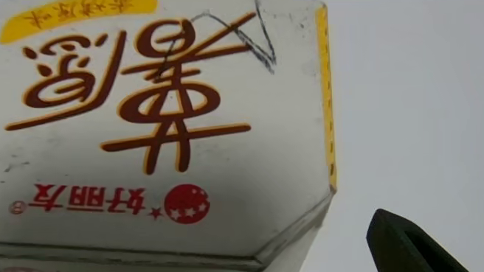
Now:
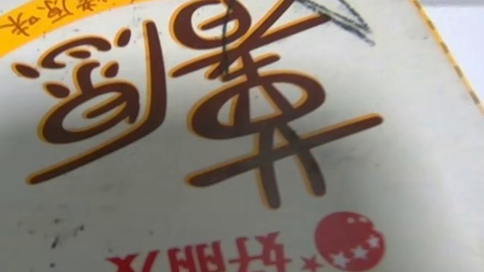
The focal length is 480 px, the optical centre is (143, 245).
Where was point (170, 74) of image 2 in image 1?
moved
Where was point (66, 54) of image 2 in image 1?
moved
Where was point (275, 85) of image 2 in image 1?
moved
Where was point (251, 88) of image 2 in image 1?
moved
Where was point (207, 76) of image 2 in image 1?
moved
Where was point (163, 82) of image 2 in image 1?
moved
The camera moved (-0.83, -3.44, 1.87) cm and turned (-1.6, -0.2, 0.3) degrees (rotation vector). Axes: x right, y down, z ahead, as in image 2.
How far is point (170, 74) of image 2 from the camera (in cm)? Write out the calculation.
Match in image 1: it moved, so can't triangulate
Depth ≈ 6.3 cm
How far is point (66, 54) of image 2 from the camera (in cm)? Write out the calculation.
Match in image 1: it moved, so can't triangulate
Depth ≈ 6.6 cm
